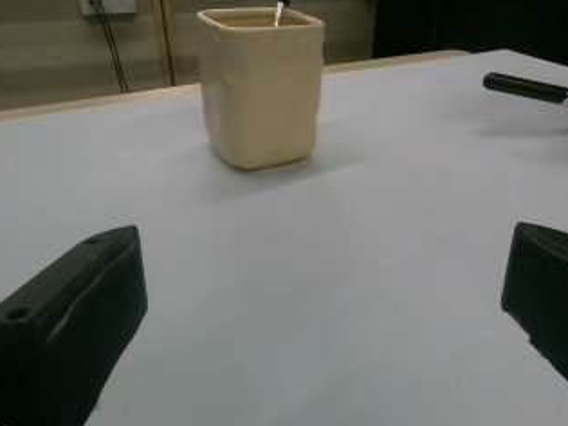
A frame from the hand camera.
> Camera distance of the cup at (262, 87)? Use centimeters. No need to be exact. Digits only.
28
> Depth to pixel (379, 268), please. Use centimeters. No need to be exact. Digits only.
24
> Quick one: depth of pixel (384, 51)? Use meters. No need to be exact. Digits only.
1.47
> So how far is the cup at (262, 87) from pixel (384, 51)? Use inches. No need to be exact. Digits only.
53
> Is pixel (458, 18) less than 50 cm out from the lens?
No
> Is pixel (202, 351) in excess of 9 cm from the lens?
Yes
